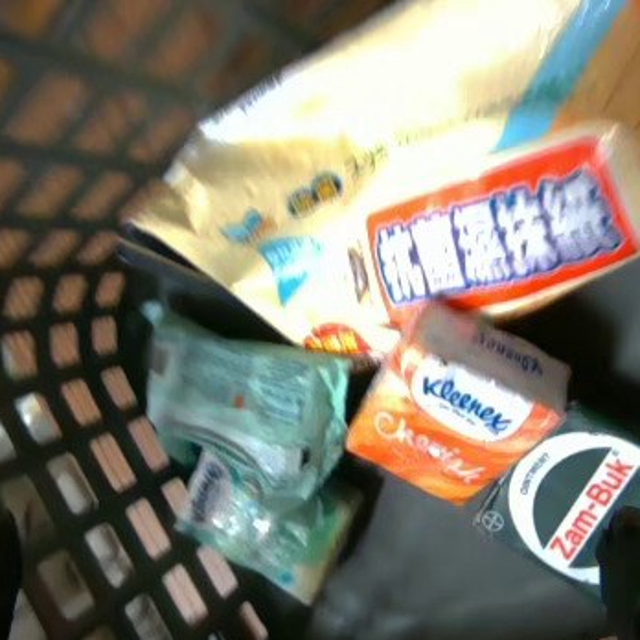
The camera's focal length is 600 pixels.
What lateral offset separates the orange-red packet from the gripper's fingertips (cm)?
Right 5.1 centimeters
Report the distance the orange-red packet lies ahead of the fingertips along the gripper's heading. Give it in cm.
8.8 centimeters
